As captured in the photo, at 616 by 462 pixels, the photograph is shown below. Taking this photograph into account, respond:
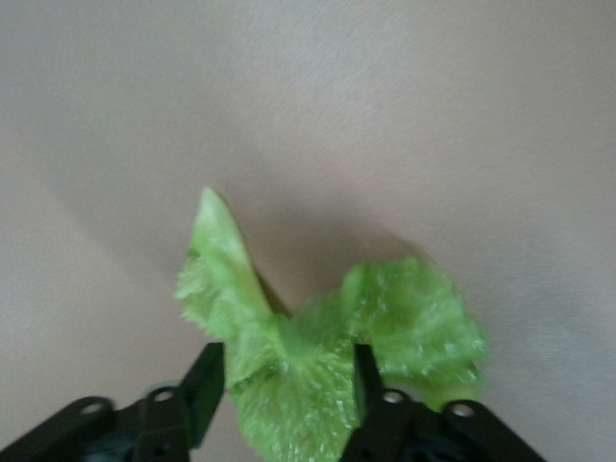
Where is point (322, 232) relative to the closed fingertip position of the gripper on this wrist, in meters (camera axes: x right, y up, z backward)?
(0.016, 0.063, -0.005)

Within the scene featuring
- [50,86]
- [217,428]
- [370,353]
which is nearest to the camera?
[370,353]

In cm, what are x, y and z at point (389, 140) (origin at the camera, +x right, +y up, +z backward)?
(3.3, 4.0, -15.7)

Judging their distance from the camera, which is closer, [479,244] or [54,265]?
[479,244]

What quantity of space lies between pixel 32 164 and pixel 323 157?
0.151 m

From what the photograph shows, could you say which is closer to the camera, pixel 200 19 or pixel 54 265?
pixel 200 19

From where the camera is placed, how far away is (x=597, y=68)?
0.139m

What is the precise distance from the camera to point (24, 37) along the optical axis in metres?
0.177

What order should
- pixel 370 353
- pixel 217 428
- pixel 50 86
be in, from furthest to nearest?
1. pixel 217 428
2. pixel 50 86
3. pixel 370 353

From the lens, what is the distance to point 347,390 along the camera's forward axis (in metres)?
0.157

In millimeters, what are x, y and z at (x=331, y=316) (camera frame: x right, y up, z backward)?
(9, -34, -155)

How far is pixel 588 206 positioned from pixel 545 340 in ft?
0.195

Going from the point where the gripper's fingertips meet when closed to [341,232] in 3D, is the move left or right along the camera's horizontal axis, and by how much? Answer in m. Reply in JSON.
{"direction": "right", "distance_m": 0.024}

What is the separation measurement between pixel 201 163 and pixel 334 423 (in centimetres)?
12.9

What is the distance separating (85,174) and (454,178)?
176mm

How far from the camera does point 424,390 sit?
0.500ft

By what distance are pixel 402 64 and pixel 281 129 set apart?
0.057m

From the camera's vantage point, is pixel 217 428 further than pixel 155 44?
Yes

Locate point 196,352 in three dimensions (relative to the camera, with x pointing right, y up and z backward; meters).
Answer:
(-0.059, -0.061, -0.193)

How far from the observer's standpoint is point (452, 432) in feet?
0.329

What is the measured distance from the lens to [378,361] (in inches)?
5.97

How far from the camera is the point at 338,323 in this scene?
15.5 centimetres

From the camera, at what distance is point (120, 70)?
0.172m

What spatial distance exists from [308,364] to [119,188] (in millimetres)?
124

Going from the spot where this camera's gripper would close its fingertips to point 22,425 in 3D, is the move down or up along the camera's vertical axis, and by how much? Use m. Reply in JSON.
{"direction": "down", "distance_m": 0.053}

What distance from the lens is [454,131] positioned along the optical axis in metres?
0.152

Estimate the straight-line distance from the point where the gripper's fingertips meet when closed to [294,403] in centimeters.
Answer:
1.2
